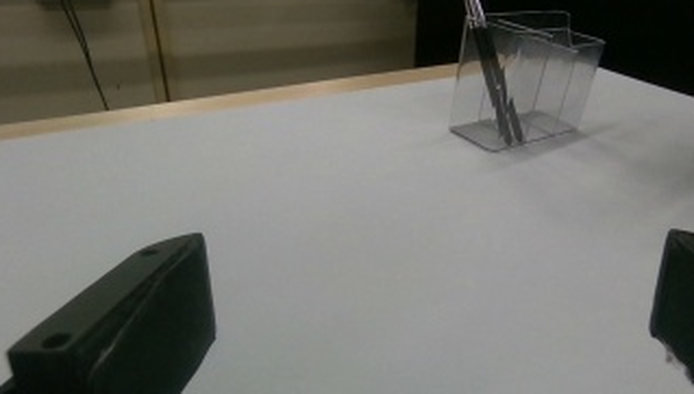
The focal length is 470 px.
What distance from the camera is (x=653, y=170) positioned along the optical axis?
0.38 m

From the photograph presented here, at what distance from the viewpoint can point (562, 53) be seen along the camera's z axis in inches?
15.08

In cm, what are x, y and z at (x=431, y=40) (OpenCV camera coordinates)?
(25.9, -47.3, 143.6)

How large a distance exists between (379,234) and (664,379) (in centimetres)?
16.5

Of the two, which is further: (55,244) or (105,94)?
(105,94)

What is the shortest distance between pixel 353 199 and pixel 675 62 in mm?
925

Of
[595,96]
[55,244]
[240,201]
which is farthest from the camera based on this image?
[595,96]

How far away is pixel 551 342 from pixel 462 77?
0.25 metres

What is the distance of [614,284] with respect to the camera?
0.25 m

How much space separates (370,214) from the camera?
1.005 ft

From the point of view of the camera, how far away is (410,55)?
6.295 ft

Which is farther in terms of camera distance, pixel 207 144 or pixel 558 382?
pixel 207 144

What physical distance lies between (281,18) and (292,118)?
4.068ft

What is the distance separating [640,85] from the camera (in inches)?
23.45

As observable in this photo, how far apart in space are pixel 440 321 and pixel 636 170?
10.44 inches

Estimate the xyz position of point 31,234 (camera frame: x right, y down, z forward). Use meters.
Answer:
(-0.175, 0.021, 0.276)

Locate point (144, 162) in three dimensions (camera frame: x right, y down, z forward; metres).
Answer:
(-0.145, -0.025, 0.354)

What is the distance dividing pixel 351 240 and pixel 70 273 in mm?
147

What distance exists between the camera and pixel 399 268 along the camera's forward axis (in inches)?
10.25

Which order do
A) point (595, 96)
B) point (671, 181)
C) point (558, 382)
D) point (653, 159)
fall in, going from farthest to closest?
1. point (595, 96)
2. point (653, 159)
3. point (671, 181)
4. point (558, 382)

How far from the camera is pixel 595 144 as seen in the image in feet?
1.39

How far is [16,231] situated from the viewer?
277mm

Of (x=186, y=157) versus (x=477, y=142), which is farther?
(x=477, y=142)
